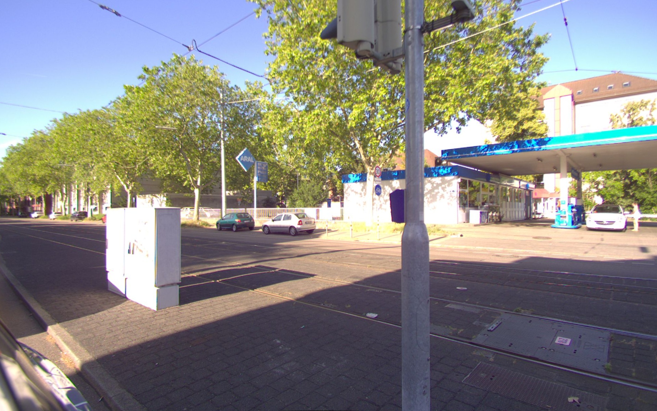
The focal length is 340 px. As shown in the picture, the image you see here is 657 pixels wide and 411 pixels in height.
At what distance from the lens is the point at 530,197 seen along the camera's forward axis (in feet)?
134

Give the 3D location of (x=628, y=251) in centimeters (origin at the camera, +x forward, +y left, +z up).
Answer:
(1170, -1046, -156)

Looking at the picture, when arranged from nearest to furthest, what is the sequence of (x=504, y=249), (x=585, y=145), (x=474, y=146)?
(x=504, y=249)
(x=585, y=145)
(x=474, y=146)

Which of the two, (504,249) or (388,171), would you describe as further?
(388,171)

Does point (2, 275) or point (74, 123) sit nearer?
point (2, 275)

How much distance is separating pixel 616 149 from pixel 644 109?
32171 mm

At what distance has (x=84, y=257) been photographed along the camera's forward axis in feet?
34.7

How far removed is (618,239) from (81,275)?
64.4 feet

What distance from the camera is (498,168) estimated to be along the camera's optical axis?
28.5 m

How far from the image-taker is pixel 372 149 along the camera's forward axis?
825 inches

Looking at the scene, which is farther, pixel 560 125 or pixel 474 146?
pixel 560 125

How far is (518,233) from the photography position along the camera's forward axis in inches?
702

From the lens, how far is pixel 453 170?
22.8 meters

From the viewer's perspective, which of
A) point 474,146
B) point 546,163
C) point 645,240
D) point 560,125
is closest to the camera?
point 645,240

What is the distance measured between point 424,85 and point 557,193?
55.0 m

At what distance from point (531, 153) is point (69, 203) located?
92631 millimetres

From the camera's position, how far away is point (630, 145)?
1838 centimetres

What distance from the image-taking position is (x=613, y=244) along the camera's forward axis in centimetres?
1366

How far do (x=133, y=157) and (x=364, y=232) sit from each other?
26.8m

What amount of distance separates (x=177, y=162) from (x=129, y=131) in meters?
10.4

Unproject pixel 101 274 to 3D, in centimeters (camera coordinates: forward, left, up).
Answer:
(749, 486, -149)

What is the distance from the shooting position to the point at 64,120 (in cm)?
5025

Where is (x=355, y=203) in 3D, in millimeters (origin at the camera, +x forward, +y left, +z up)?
(28289, -2642, 58)
